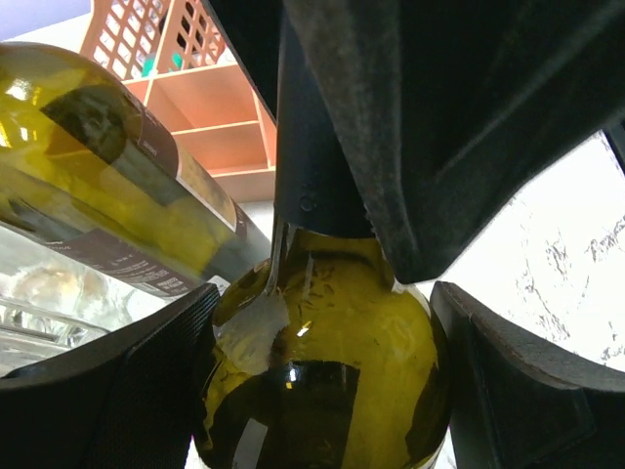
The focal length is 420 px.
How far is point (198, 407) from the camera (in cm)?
9.6
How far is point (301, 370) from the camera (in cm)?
8.5
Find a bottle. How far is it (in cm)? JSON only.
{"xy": [59, 160], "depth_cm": 14.9}
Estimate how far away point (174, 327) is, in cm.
10.2
